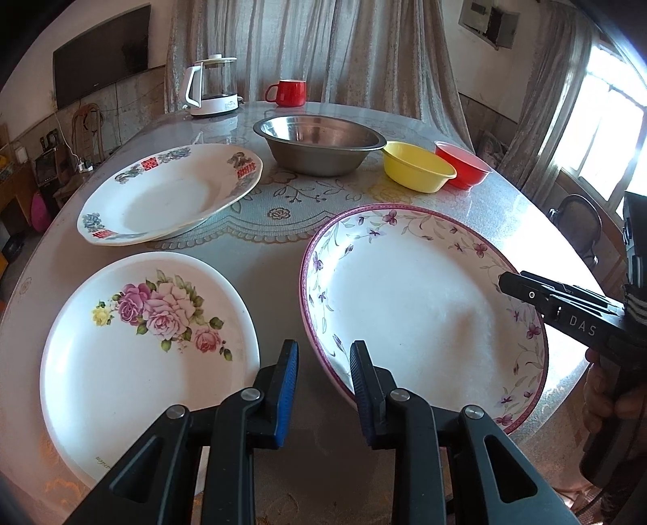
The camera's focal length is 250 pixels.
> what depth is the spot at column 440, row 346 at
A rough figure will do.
Roughly 15 cm.
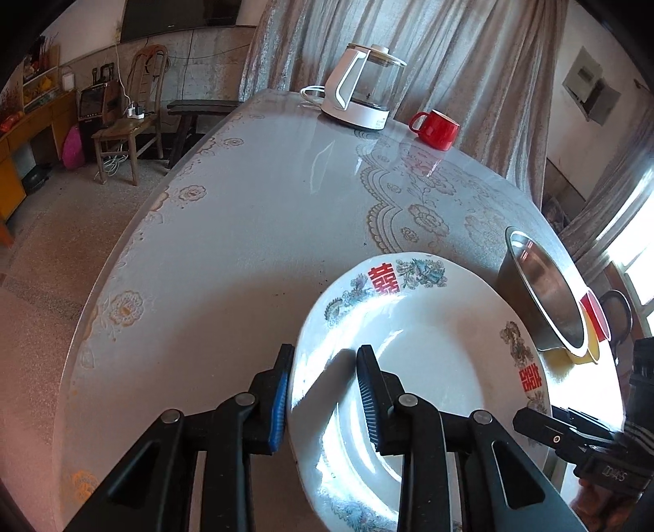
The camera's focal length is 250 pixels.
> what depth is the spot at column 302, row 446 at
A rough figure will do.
Roughly 8 cm.
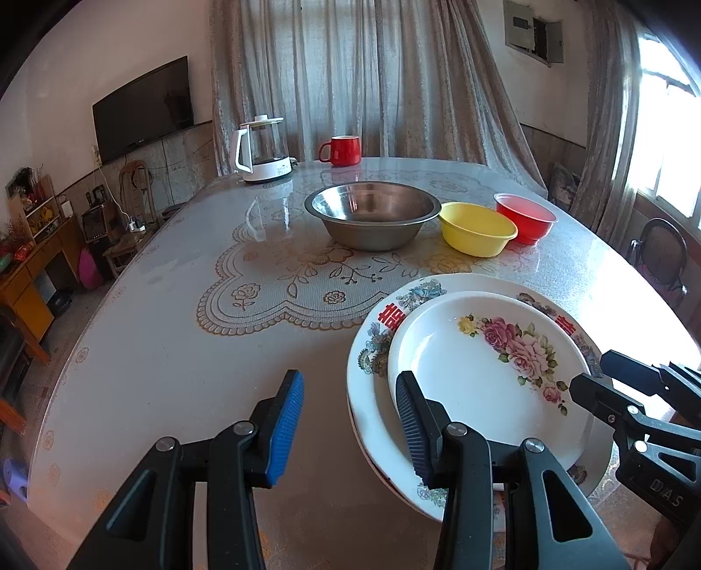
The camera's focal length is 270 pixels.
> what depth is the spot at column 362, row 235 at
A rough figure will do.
Roughly 29 cm.
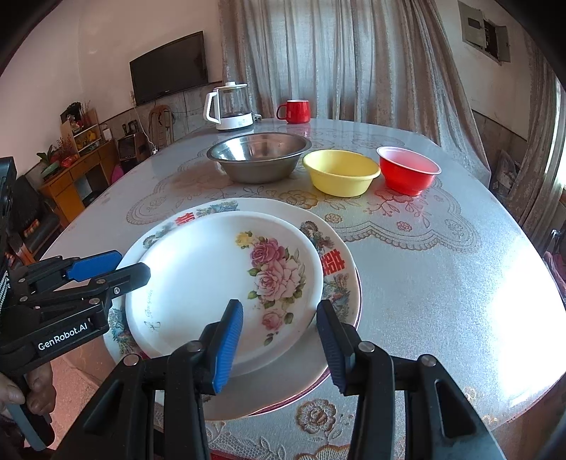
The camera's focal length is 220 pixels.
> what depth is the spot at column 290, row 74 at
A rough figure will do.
Roughly 137 cm.
